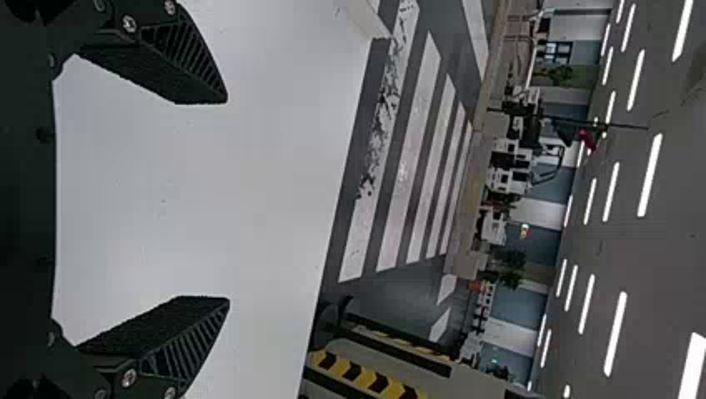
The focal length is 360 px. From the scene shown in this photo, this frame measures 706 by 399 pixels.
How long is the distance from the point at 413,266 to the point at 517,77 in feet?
24.39

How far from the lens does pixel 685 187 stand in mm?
4083

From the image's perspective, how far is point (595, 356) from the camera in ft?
19.87

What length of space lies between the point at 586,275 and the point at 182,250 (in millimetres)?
9502

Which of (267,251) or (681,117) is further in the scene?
(681,117)

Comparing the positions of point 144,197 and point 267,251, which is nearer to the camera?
point 144,197

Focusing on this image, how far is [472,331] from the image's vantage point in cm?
1355.0

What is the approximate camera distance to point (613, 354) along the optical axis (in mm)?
5151

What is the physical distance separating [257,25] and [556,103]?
599.40 inches

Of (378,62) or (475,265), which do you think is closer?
(378,62)

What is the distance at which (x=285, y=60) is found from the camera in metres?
0.51

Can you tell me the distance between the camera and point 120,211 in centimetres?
34.0

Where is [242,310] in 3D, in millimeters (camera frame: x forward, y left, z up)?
(527, 170, -164)

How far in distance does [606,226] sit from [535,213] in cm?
681.8

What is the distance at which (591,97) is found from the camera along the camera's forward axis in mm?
12797

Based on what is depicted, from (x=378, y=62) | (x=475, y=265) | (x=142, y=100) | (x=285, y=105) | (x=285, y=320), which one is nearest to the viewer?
(x=142, y=100)

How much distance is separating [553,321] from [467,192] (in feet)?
21.84

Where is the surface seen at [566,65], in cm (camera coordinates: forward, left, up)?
(1314.6, -762.7, 486.0)

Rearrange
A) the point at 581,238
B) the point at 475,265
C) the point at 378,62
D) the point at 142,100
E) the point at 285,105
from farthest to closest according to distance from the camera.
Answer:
the point at 581,238 → the point at 475,265 → the point at 378,62 → the point at 285,105 → the point at 142,100

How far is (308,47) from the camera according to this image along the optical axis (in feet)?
1.81

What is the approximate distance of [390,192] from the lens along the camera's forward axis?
10.502 feet

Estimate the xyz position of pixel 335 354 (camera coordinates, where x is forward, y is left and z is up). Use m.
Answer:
(2.443, 0.157, -1.066)

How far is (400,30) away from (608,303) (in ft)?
19.20
